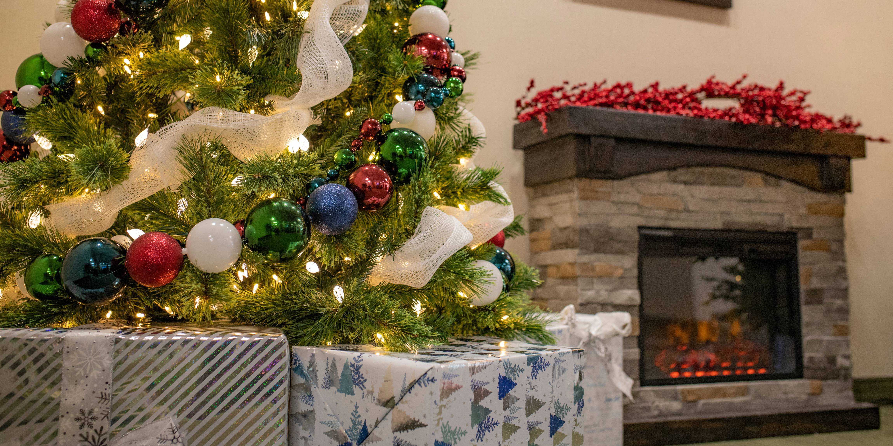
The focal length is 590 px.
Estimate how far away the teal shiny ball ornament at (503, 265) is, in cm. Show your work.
Endpoints: (497, 246), (511, 281)
Real span ~ 5.5 cm
Span in pixels = sqrt((511 - 497)**2 + (281 - 246)**2) = 38 px
Depth = focal length * real span / span in pixels = 590 * 5.5 / 38 = 85.4 cm
